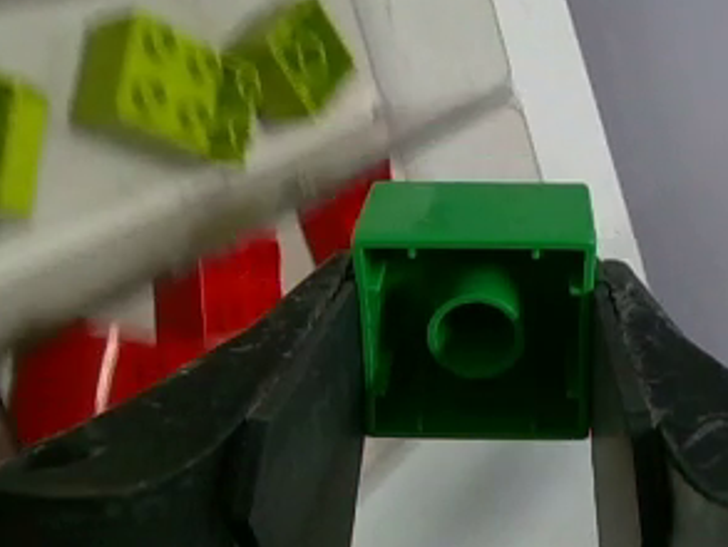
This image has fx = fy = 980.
**Let me know the depth of the point at [433, 381]. Roughly is fine. Say it as you would aloud.**
Fourteen centimetres

**distance from camera to the point at [195, 344]? Roughly is fine. Say it as you would aloud.**
Twenty-eight centimetres

**I need to know which of the point at [6, 162] and the point at [125, 473] is farther from the camera.**
The point at [6, 162]

**Determine the distance from the point at [6, 162] to the point at [433, 381]. Roughly is fine. Say it as you would aloud.**
Fourteen centimetres

**Please report the distance between the lens and the point at [1, 451]. Roughly is fine. Say it as you would aloud.**
Nineteen centimetres

